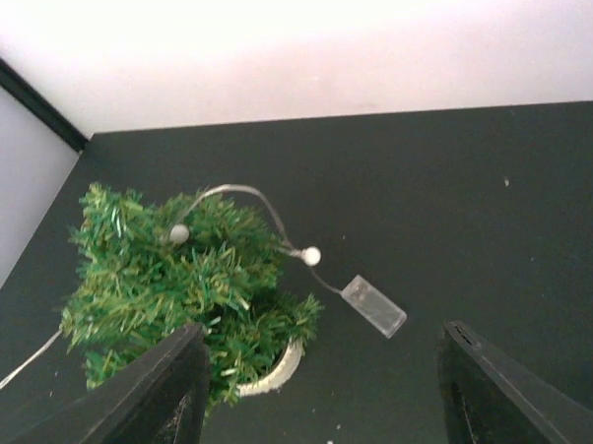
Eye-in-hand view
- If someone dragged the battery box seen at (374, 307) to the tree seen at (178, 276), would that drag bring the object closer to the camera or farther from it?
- Closer.
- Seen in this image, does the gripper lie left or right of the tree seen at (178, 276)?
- Right.
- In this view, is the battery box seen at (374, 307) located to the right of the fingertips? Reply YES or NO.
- YES.
